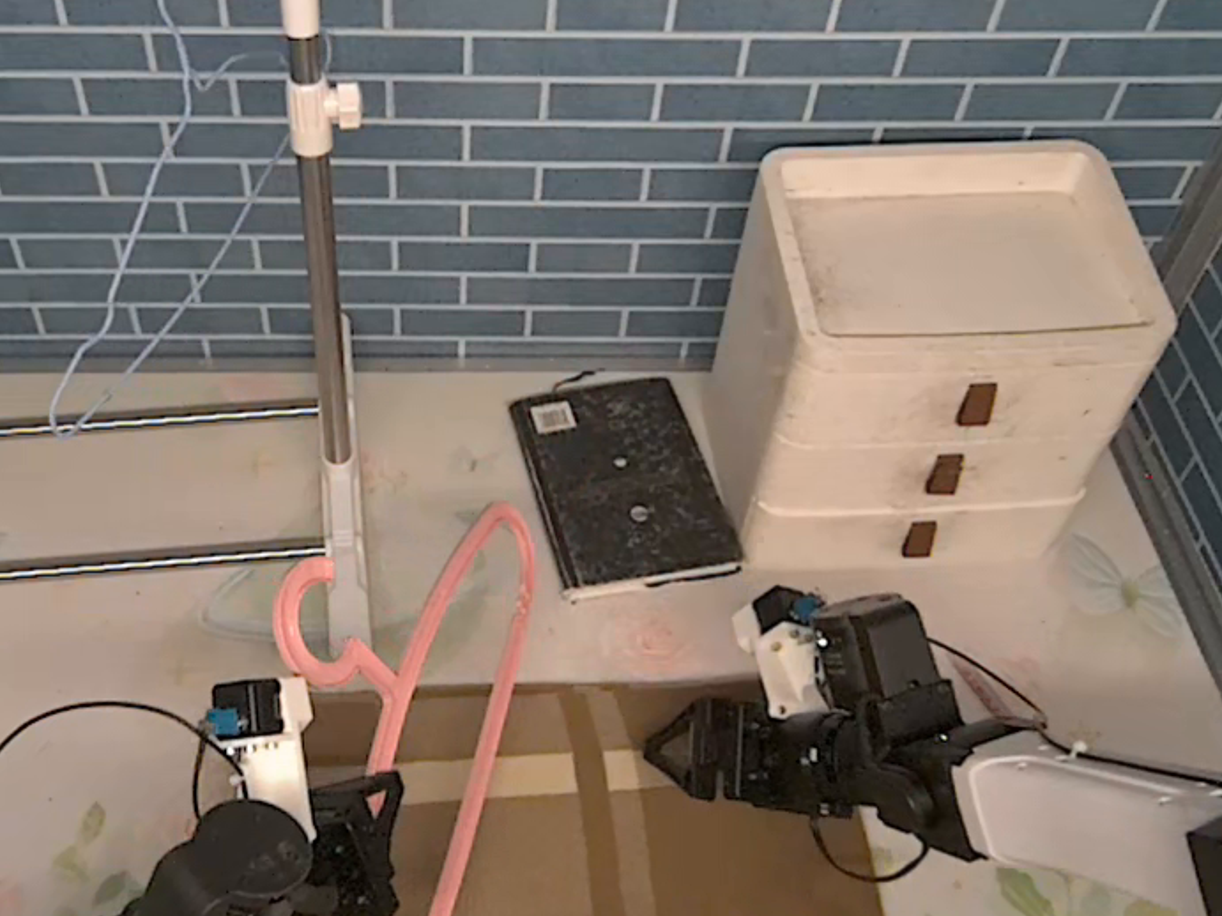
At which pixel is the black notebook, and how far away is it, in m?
(628, 492), 1.112 m
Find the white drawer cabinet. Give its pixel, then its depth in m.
(932, 351), 0.904 m
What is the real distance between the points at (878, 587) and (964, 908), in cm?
26.8
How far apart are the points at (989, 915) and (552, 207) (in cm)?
64.9
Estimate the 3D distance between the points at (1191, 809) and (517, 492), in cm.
65.8
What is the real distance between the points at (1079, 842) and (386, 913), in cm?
34.6
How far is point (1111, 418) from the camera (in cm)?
97.0
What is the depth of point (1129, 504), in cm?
114.8
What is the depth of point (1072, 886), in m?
0.915
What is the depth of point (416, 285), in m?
1.203
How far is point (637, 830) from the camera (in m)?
0.908
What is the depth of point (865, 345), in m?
0.910
